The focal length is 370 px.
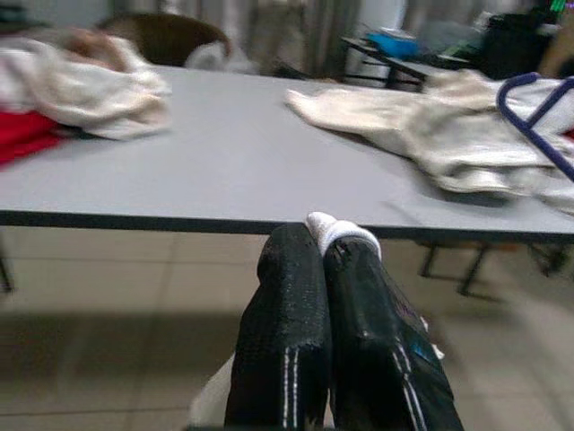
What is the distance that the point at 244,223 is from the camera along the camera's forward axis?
34.4 centimetres

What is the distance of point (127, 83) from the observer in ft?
1.535

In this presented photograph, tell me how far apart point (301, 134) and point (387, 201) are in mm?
221

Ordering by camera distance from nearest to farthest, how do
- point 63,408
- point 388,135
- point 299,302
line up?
point 299,302 < point 388,135 < point 63,408

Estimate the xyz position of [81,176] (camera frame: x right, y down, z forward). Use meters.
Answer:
(-0.219, -0.041, 0.382)

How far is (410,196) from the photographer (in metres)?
0.422

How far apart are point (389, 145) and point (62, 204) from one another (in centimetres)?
42.2

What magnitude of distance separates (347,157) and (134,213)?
290 millimetres

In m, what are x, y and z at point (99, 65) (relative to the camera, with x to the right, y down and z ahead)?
(-0.239, -0.189, 0.455)

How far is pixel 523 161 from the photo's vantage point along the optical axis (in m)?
0.419

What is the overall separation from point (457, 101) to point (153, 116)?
41.3 centimetres

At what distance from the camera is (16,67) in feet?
1.307

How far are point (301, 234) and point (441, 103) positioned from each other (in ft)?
1.552

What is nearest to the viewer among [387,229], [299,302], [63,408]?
[299,302]

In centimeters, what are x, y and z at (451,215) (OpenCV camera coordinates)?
(17.3, -0.1, 39.1)

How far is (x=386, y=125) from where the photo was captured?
1.983 ft

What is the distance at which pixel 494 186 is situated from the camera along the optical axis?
39.6 centimetres

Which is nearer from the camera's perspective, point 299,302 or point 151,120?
point 299,302

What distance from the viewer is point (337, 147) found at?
0.537 meters

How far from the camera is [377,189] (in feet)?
1.403

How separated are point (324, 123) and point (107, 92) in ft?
1.059

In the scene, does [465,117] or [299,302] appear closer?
[299,302]

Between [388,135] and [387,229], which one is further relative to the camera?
[388,135]
